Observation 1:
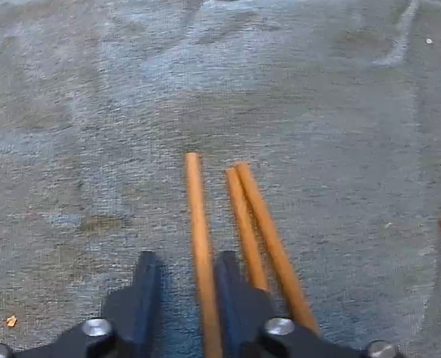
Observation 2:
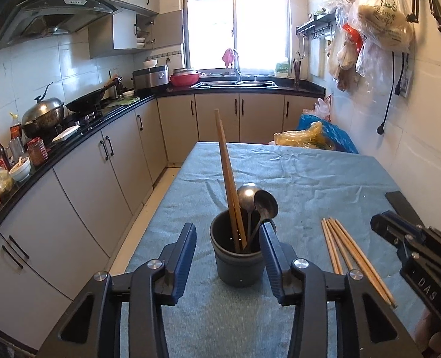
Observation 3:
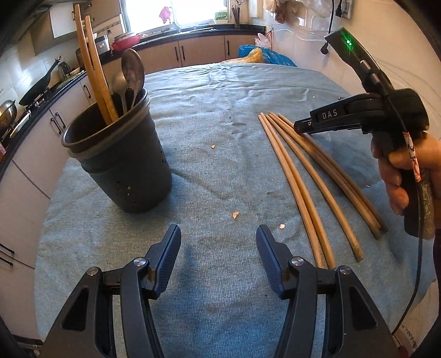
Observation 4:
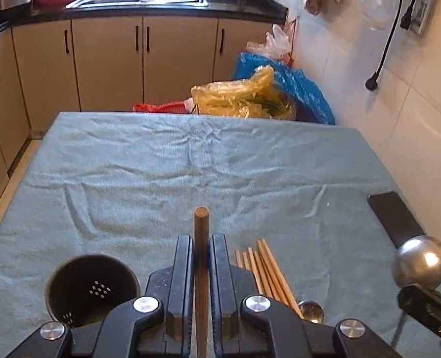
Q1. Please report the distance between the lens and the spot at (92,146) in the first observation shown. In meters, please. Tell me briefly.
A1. Depth: 0.143 m.

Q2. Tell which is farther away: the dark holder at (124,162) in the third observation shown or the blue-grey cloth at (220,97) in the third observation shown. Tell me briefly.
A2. Probably the blue-grey cloth.

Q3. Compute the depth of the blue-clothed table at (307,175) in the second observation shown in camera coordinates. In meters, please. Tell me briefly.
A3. About 0.489 m.

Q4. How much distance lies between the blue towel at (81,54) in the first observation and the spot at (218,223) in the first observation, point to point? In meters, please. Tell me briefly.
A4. That's roughly 0.115 m.

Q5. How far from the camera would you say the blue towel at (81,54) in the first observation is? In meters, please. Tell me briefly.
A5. The blue towel at (81,54) in the first observation sits about 0.161 m away.

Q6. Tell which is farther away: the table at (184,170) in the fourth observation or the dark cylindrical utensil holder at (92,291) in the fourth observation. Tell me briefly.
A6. My answer is the table.

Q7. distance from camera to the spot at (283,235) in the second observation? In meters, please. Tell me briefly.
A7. Somewhere near 0.333 m.

